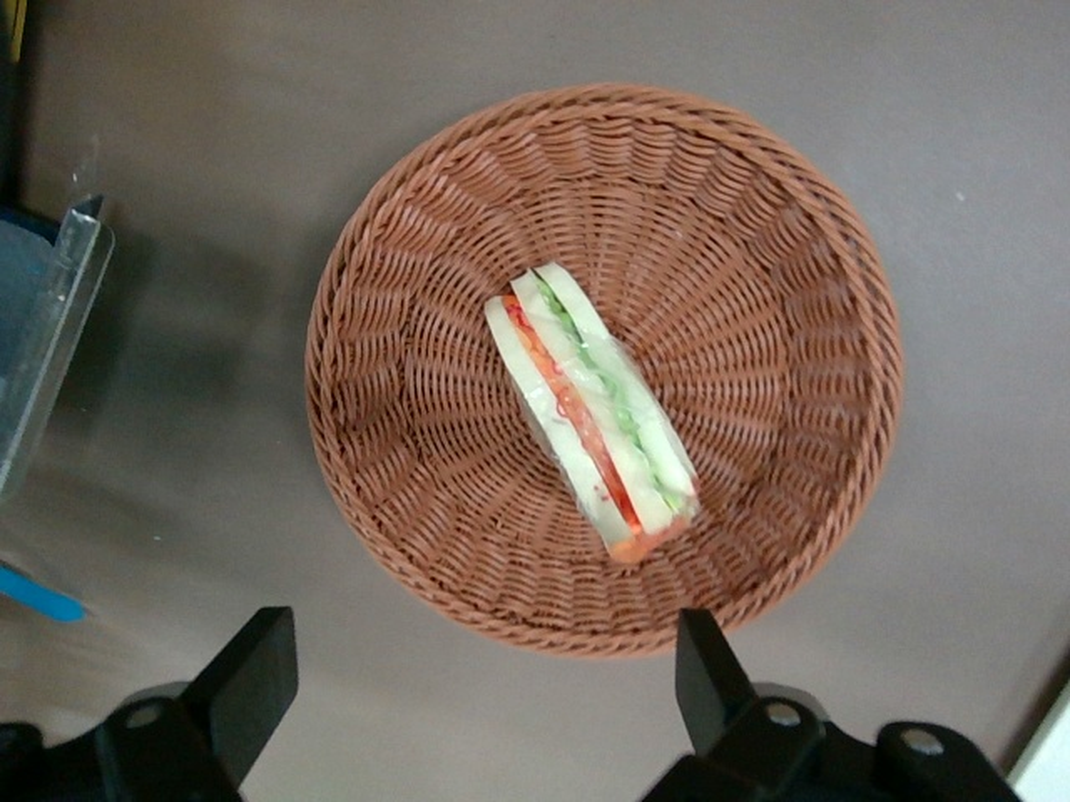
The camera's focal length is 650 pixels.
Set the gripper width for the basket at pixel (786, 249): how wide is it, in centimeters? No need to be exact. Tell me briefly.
The span of the basket at pixel (786, 249) from edge to edge is 29 centimeters.
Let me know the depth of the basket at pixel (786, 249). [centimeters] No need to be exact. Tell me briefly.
The basket at pixel (786, 249) appears at a camera distance of 32 centimeters.
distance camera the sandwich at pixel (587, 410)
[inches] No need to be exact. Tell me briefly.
In camera coordinates, the sandwich at pixel (587, 410) has a depth of 11 inches.
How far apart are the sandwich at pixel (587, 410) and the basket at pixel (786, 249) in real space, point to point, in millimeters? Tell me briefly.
Going straight from the sandwich at pixel (587, 410) to the basket at pixel (786, 249) covers 131 millimeters.
